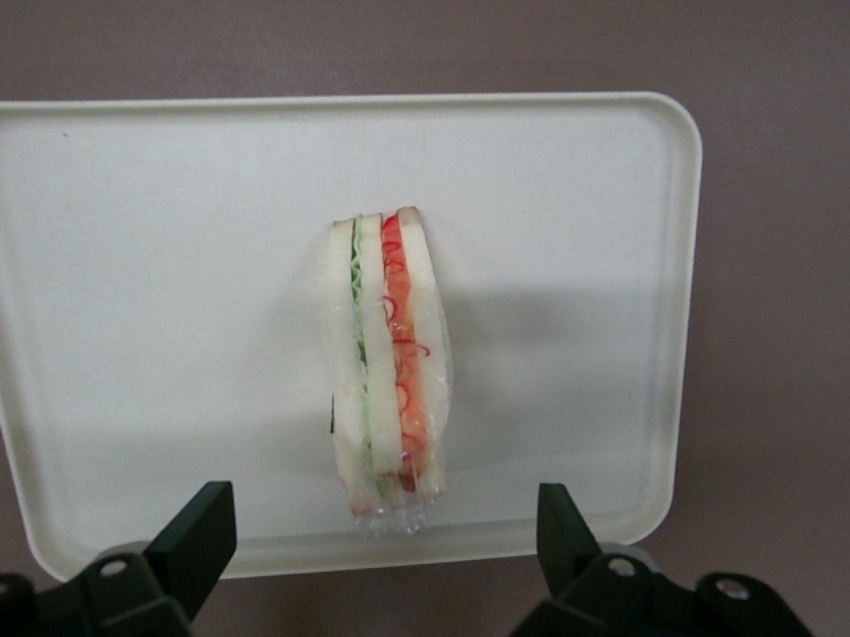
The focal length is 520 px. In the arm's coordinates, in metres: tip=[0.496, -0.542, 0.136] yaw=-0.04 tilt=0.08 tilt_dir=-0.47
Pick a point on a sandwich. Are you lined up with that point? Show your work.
Sandwich: at (385, 360)
Going straight down, the gripper lands at: (389, 441)
Offset right in the picture ~ 0.000 m
Offset up in the picture ~ 0.026 m
Picture right, in the arm's axes = (cos(yaw), sin(yaw)) = (cos(-0.04), sin(-0.04)) = (0.999, -0.040)
Picture up, in the arm's axes = (-sin(yaw), cos(yaw)) = (0.040, 0.999)
Move = offset right * picture right + offset up * picture up = 0.000 * (0.999, -0.040) + 0.026 * (0.040, 0.999) = (0.001, 0.026) m
Target = tip + move = (0.496, -0.542) + (0.001, 0.026) = (0.497, -0.516) m
Distance to move = sqrt(0.001**2 + 0.026**2) = 0.026 m
Lined up (within 0.02 m)? 0.026 >= 0.02, so no
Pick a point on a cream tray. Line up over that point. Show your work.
Cream tray: at (160, 266)
Going straight down, the gripper lands at: (389, 441)
Offset right in the picture ~ -0.119 m
Offset up in the picture ~ 0.061 m
Picture right, in the arm's axes = (cos(yaw), sin(yaw)) = (cos(-0.04), sin(-0.04)) = (0.999, -0.040)
Picture up, in the arm's axes = (-sin(yaw), cos(yaw)) = (0.040, 0.999)
Move = offset right * picture right + offset up * picture up = -0.119 * (0.999, -0.040) + 0.061 * (0.040, 0.999) = (-0.116, 0.066) m
Target = tip + move = (0.496, -0.542) + (-0.116, 0.066) = (0.380, -0.476) m
Distance to move = sqrt((-0.116)**2 + 0.066**2) = 0.133 m
Lined up already (within 0.02 m)? 0.133 >= 0.02, so no
